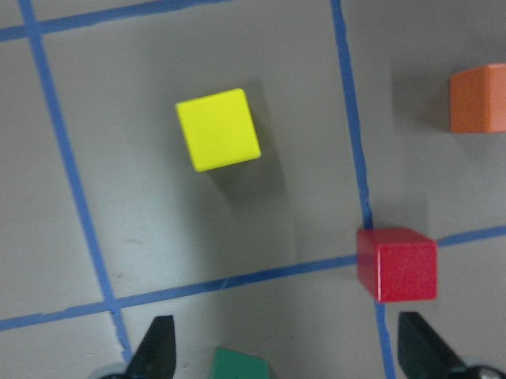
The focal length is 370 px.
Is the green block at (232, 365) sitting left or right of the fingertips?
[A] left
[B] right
[A] left

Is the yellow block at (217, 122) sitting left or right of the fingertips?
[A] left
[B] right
[A] left

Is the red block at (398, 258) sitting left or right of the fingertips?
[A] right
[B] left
[A] right

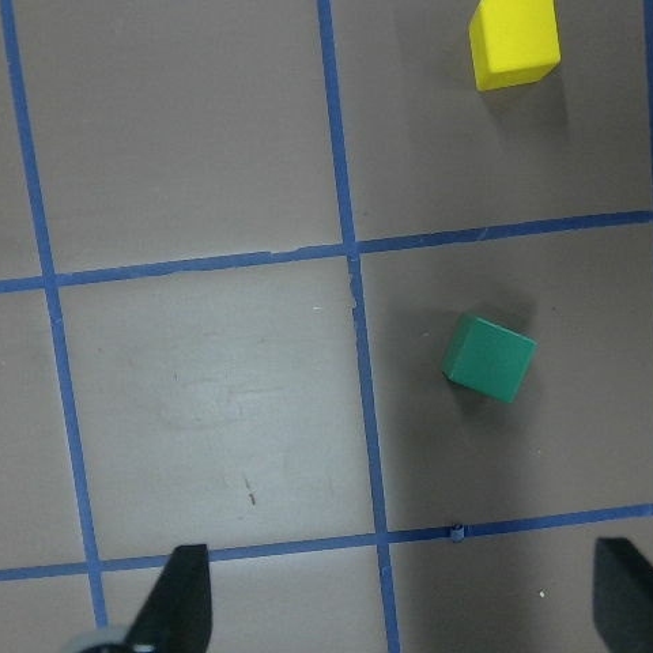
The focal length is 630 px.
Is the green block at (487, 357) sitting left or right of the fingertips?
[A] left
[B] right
[B] right

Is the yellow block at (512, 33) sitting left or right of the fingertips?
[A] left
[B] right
[B] right

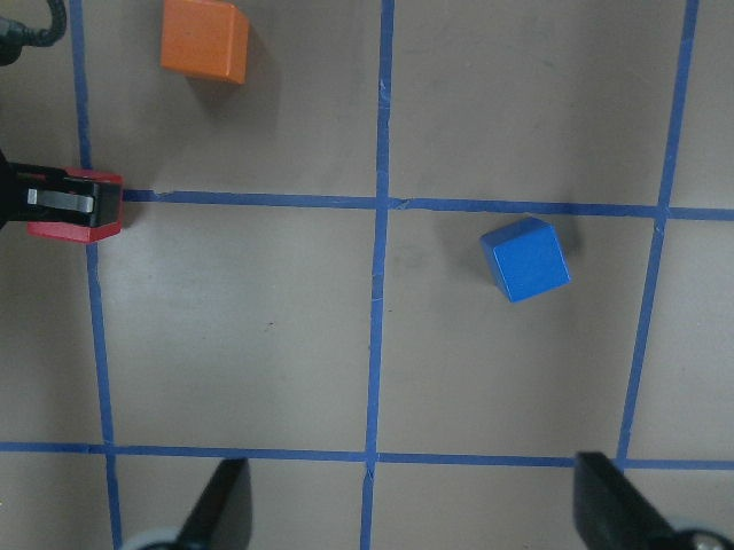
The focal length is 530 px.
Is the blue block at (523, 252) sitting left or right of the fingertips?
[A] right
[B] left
[A] right

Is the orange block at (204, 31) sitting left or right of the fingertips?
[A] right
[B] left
[B] left

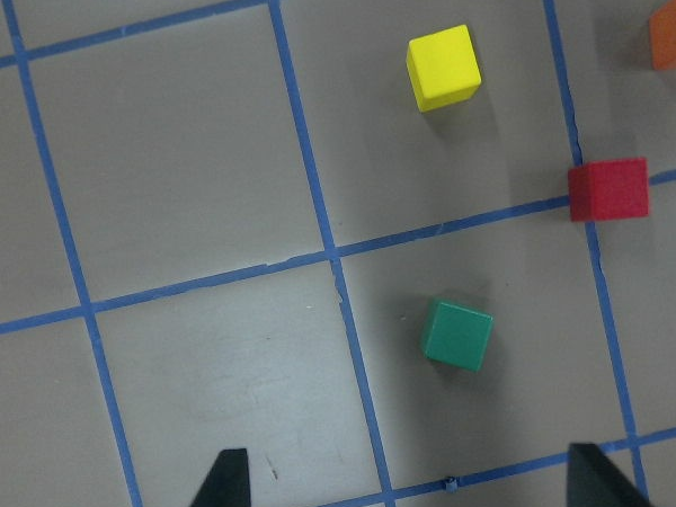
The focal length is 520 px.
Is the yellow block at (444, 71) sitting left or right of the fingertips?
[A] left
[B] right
[B] right

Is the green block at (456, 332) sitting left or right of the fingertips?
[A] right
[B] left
[A] right

